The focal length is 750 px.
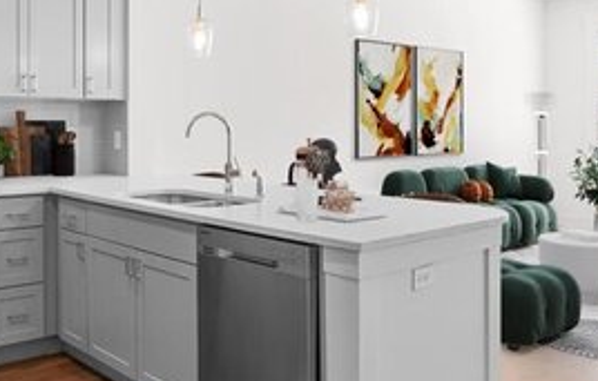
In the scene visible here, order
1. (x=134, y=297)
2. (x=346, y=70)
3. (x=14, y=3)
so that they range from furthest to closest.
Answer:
1. (x=346, y=70)
2. (x=14, y=3)
3. (x=134, y=297)

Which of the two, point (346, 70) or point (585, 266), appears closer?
point (585, 266)

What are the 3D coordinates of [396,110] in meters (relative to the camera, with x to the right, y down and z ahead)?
(0.87, -0.74, 6.83)

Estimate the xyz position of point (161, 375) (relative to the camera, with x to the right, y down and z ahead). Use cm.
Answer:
(-57, 75, 310)

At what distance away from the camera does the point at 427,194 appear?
645 centimetres

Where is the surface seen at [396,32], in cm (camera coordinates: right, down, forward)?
(88, -146, 678)

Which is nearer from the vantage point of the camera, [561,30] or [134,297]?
[134,297]

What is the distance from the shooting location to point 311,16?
594 centimetres

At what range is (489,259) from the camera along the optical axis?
2779 millimetres

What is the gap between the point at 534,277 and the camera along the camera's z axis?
415cm

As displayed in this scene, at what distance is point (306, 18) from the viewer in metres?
5.91

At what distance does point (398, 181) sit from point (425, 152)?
852 millimetres

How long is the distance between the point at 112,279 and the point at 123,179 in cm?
98

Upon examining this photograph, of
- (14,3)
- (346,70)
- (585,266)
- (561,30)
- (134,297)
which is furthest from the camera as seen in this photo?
(561,30)

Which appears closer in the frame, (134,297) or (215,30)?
(134,297)

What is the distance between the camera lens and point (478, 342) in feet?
9.09

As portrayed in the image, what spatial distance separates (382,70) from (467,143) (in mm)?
1601

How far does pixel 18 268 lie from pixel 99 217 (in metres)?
0.64

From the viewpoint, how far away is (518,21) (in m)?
8.41

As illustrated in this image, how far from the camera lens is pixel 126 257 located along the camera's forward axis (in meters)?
3.24

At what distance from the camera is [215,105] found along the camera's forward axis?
208 inches

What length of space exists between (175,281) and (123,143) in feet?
5.79

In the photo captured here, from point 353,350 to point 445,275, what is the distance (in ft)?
1.58
